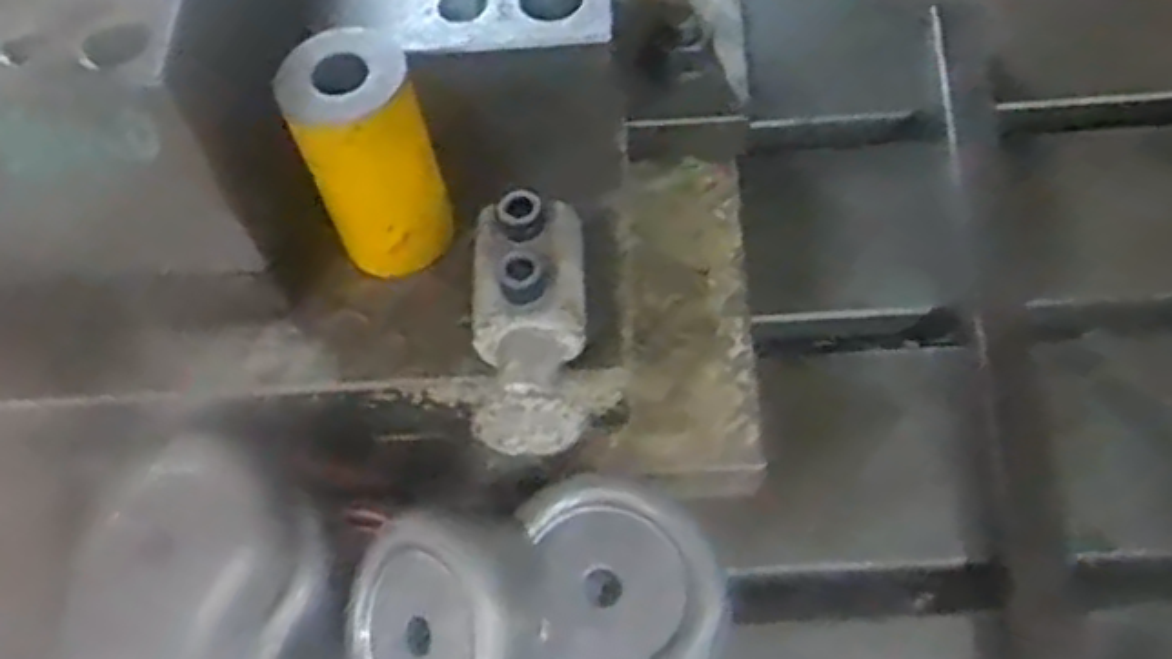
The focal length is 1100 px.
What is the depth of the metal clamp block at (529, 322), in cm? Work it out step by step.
Opposite edges: (531, 190), (529, 456)
Real span ≈ 10.4 cm
Span in the image = √((531 - 529)² + (456 - 190)²) = 266 px
Distance = focal length · real span / span in the image = 1100 · 10.4 / 266 = 43.0 cm
